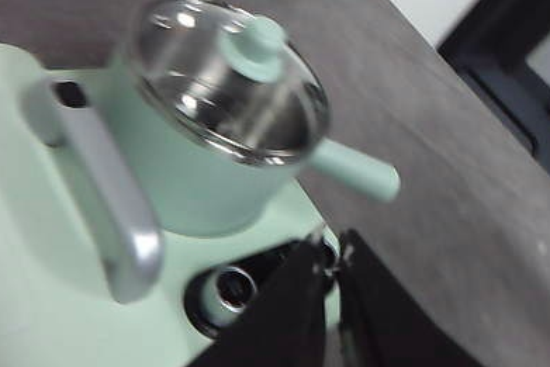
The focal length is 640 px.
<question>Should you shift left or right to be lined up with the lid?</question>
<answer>Left.</answer>
